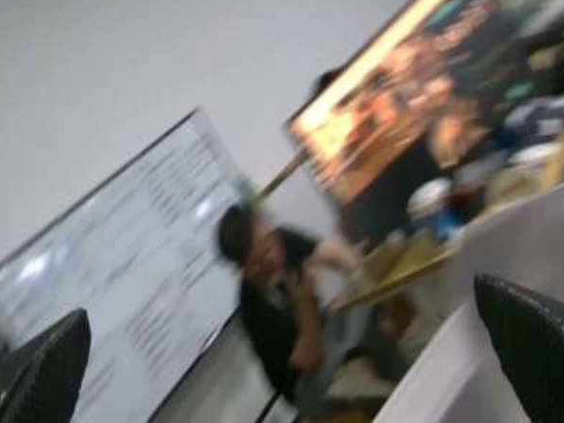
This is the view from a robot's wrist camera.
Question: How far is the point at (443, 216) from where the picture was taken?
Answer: The point at (443, 216) sits about 130.7 centimetres away.

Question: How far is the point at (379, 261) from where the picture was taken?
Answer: The point at (379, 261) sits about 149.0 centimetres away.

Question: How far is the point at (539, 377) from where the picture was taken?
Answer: The point at (539, 377) sits about 9.6 centimetres away.

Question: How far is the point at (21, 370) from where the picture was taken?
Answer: The point at (21, 370) sits about 8.5 centimetres away.

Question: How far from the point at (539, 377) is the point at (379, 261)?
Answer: Somewhere around 142.0 centimetres.

